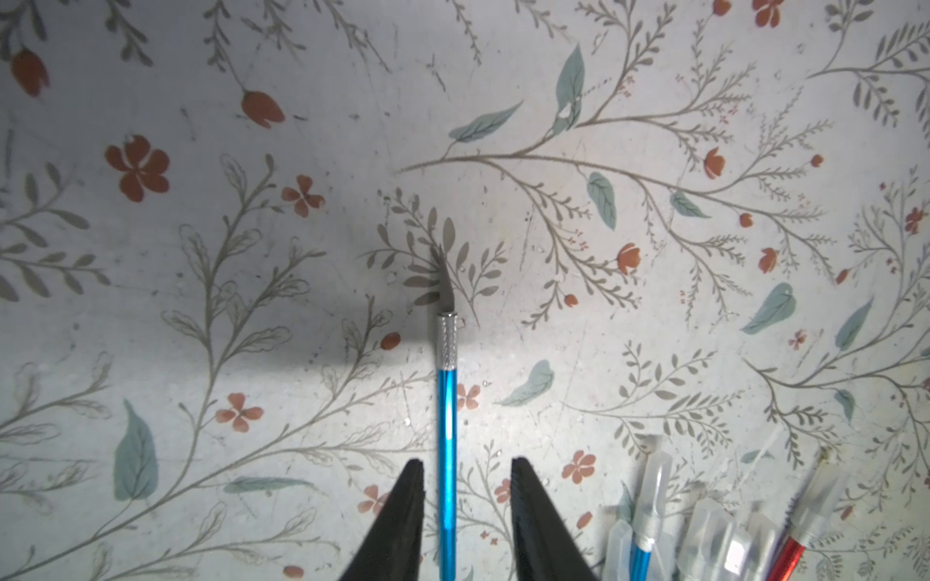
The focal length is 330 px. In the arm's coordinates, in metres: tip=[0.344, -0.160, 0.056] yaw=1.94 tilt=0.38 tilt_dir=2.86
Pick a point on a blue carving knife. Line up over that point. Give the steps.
Blue carving knife: pixel (447, 349)
Where the gripper would land: (444, 413)
Error right in the image ≈ 0.002 m
Error up in the image ≈ 0.023 m
Image right, in the arm's axes = (cos(yaw), sin(yaw)) = (cos(1.94), sin(1.94)) = (-0.361, 0.933)
Image up, in the arm's axes = (-sin(yaw), cos(yaw)) = (-0.933, -0.361)
Move = error right × image right + error up × image up = 0.002 × (-0.361, 0.933) + 0.023 × (-0.933, -0.361) = (-0.022, -0.006) m
Target = tip + move = (0.344, -0.160) + (-0.022, -0.006) = (0.322, -0.166) m
Length of the move = √((-0.022)² + (-0.006)²) = 0.023 m
Lined up to begin with (within 0.02 m)? 0.023 ≥ 0.02, so no
